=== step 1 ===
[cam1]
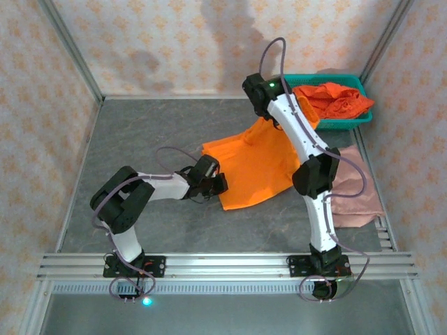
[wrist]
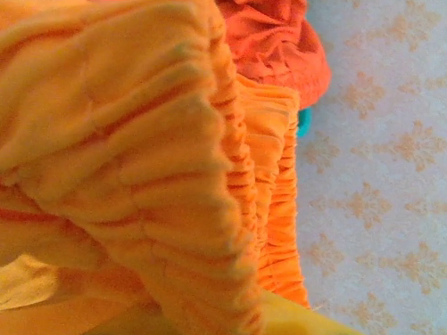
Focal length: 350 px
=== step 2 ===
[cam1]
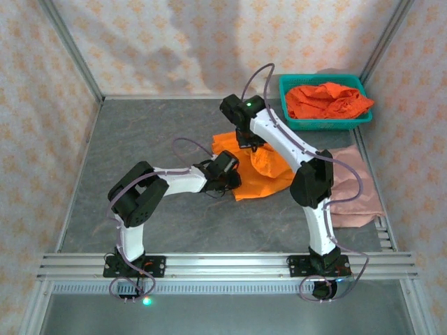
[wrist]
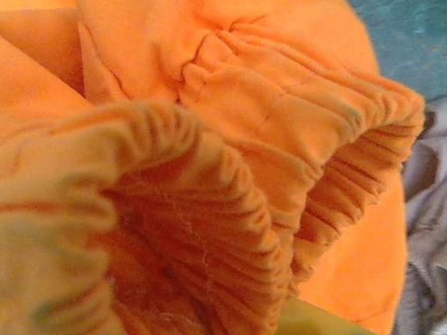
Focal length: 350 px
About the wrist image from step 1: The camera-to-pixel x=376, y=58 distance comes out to 42.8 cm.
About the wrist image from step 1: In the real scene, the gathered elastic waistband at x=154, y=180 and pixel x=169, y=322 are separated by 3.0 cm, point to point.
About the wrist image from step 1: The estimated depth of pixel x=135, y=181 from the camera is 6.1 cm.
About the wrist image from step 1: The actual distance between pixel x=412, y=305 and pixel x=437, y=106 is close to 23.1 cm.
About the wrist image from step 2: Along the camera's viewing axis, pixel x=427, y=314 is 28.0 cm out.
